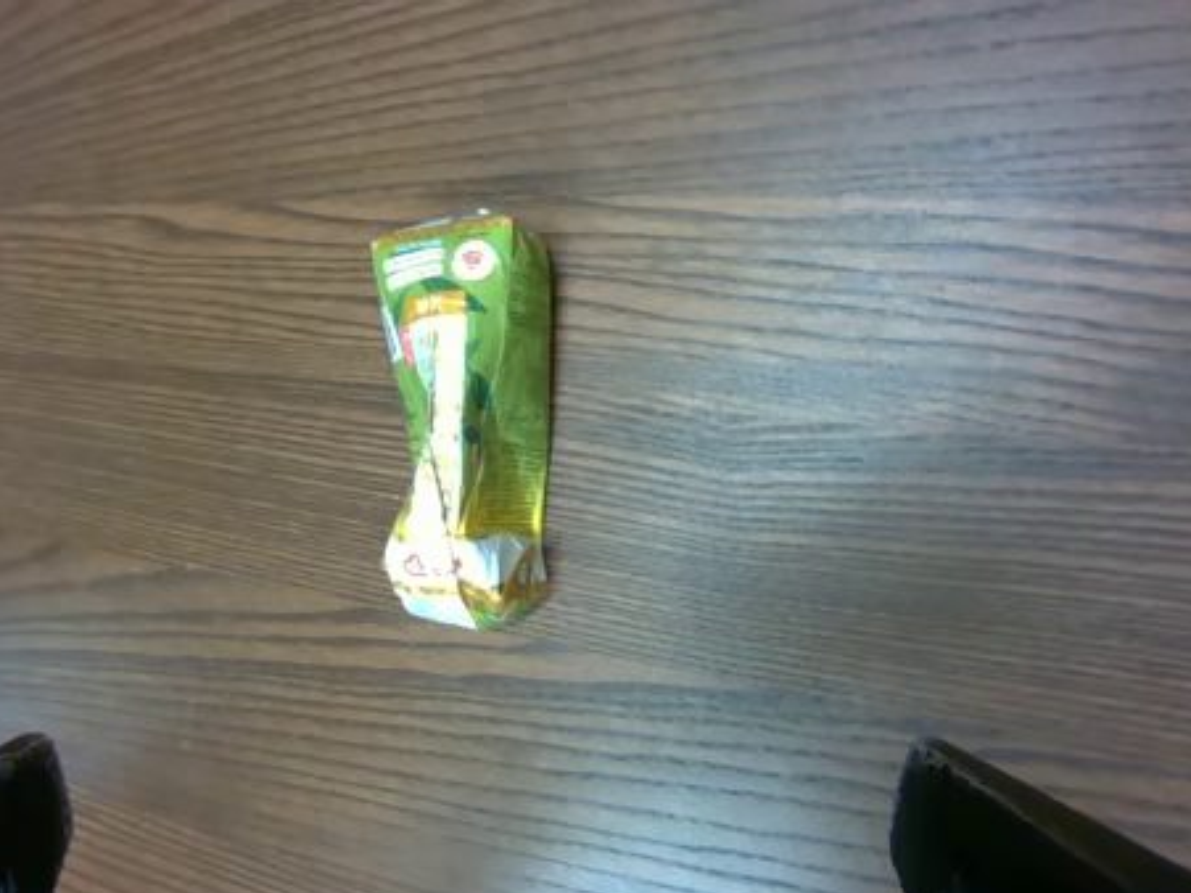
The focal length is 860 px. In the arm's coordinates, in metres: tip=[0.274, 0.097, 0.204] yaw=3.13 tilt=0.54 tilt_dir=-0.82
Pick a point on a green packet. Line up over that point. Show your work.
Green packet: at (463, 265)
Spot straight below the gripper: (719, 547)
Offset right in the image ≈ -0.077 m
Offset up in the image ≈ 0.094 m
Image right, in the arm's axes = (cos(yaw), sin(yaw)) = (cos(3.13), sin(3.13)) = (-1.000, 0.012)
Image up, in the arm's axes = (-sin(yaw), cos(yaw)) = (-0.012, -1.000)
Move = offset right × image right + offset up × image up = -0.077 × (-1.000, 0.012) + 0.094 × (-0.012, -1.000) = (0.076, -0.095) m
Target = tip + move = (0.274, 0.097) + (0.076, -0.095) = (0.350, 0.002) m
Distance to move = √(0.076² + (-0.095)²) = 0.122 m
Lined up already (within 0.02 m)? 0.122 ≥ 0.02, so no
